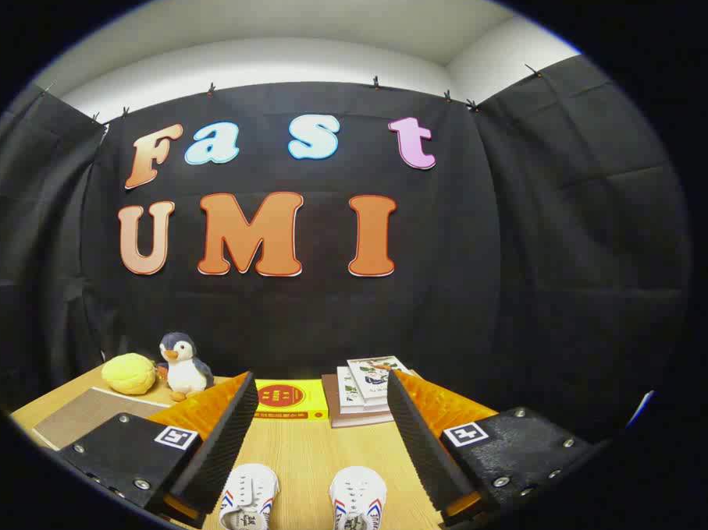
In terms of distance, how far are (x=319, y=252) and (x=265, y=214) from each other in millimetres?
233

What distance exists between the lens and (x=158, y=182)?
74.5 cm

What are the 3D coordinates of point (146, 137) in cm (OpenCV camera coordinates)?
(-91.9, -69.6, 73.5)

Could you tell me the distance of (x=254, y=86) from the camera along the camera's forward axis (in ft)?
2.627

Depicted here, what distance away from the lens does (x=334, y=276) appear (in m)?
0.830

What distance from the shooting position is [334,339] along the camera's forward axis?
82.2 cm

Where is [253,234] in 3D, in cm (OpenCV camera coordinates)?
(-32.8, -11.5, 78.9)

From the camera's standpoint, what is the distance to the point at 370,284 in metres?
0.849

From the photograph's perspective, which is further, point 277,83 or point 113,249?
point 277,83

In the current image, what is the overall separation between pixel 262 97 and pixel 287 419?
1297 mm

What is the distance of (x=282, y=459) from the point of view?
1.092ft

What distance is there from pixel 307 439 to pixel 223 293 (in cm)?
59.2

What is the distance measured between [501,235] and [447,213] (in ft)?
0.820

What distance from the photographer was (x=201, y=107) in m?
0.777

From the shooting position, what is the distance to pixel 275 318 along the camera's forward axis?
2.611 feet

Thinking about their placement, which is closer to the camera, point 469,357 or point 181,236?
point 181,236

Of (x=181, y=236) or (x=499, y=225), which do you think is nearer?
(x=181, y=236)

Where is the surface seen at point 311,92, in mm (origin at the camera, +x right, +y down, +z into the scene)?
(-145, -837, 832)

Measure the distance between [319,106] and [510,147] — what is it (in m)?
0.792

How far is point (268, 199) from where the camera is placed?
0.799m

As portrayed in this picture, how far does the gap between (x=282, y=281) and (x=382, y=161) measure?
605 mm
